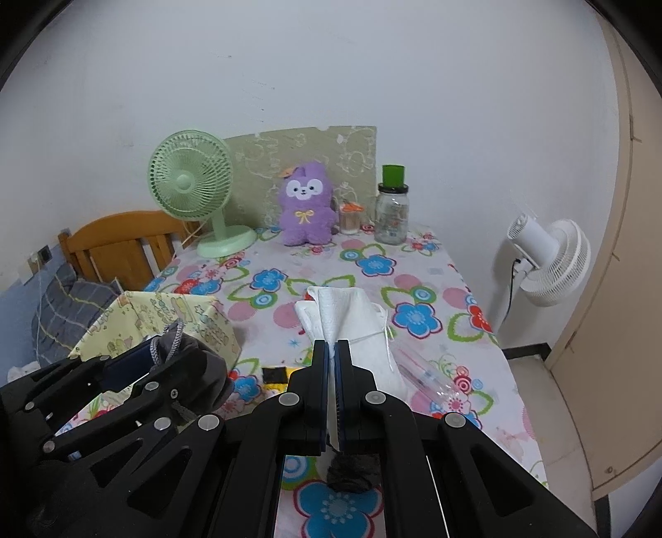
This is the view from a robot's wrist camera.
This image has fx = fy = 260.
If I'm looking through this camera, how far away is pixel (x=445, y=107)?
Answer: Relative to the camera, pixel (x=445, y=107) sits at a depth of 51.2 centimeters.
What's the depth to pixel (x=432, y=430)?
Answer: Along the camera's viewing axis, pixel (x=432, y=430) is 6.6 centimeters out.
what depth is pixel (x=292, y=145) at
Answer: The depth at pixel (x=292, y=145) is 60.9 centimeters.
In this picture, how far from the camera is pixel (x=317, y=107)?
Answer: In camera coordinates, pixel (x=317, y=107) has a depth of 54.8 centimeters.
distance from camera to pixel (x=336, y=255)?
Answer: Pixel (x=336, y=255) appears at a camera distance of 56.1 centimeters.
Which one is closer to the lens, pixel (x=436, y=365) or pixel (x=291, y=83), in this image?
Answer: Of pixel (x=436, y=365) and pixel (x=291, y=83), nearest the camera position is pixel (x=436, y=365).
